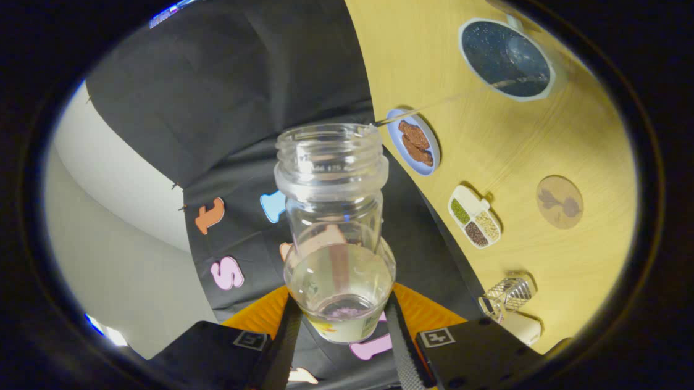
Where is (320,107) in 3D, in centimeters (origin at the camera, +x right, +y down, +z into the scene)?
(-12.7, -47.6, 87.3)

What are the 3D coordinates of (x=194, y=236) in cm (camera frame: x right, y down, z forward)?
(-84.9, 24.8, 87.2)

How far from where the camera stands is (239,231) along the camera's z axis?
2.749ft

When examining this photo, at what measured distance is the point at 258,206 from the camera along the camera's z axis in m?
0.870

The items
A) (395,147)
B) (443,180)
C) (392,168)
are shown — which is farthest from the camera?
(392,168)

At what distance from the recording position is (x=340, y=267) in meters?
0.090

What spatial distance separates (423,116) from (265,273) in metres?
0.855

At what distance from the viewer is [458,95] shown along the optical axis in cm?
27.4

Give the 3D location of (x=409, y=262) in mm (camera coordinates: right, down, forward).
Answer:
(235, 288, 693)

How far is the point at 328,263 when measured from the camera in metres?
0.090

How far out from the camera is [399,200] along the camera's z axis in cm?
78.3

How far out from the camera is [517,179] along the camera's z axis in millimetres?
244

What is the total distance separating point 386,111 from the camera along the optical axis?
550mm

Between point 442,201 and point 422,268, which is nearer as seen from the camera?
point 442,201

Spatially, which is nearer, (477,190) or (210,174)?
(477,190)

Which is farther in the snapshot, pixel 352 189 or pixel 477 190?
pixel 477 190

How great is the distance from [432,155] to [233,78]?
2.508 feet

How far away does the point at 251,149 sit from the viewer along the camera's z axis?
0.940m

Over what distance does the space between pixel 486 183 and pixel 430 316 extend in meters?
0.351

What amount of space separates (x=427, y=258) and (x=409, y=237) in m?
0.120

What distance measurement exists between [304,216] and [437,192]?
1.781 ft

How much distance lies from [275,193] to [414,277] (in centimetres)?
71.2

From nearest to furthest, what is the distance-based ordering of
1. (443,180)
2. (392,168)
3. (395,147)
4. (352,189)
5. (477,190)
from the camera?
(352,189) < (477,190) < (443,180) < (395,147) < (392,168)
